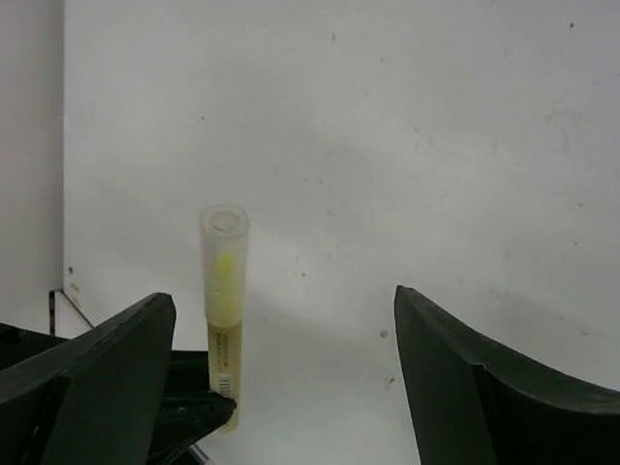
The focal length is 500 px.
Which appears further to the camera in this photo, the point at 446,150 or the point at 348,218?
the point at 348,218

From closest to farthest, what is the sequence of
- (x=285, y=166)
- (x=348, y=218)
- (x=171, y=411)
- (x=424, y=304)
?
(x=424, y=304) < (x=171, y=411) < (x=348, y=218) < (x=285, y=166)

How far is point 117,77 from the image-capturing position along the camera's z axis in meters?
0.50

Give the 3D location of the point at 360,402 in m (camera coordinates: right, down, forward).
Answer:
(0.031, 0.103, 0.304)

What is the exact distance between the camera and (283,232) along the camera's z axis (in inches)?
13.42

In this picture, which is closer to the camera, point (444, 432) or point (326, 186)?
point (444, 432)

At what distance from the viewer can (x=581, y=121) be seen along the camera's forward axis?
7.92 inches

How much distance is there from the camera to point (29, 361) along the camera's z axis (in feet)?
0.30

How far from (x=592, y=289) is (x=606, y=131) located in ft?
0.21

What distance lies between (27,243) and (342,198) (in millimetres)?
561

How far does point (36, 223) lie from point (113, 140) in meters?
0.25

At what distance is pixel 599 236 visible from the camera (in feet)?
0.66

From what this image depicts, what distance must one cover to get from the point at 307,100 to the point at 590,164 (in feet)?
0.55

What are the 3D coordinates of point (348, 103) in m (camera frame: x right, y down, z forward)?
(0.022, -0.074, 0.288)

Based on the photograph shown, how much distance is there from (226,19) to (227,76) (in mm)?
40

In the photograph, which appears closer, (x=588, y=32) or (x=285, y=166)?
(x=588, y=32)

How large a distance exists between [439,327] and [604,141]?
135 millimetres

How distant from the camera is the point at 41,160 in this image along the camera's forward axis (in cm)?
66.1

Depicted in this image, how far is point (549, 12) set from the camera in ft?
0.67

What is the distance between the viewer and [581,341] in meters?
0.21

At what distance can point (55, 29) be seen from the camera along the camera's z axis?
0.63m

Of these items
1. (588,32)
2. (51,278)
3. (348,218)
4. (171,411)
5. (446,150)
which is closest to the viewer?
(171,411)

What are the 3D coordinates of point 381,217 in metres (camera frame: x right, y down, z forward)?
(0.039, -0.008, 0.279)
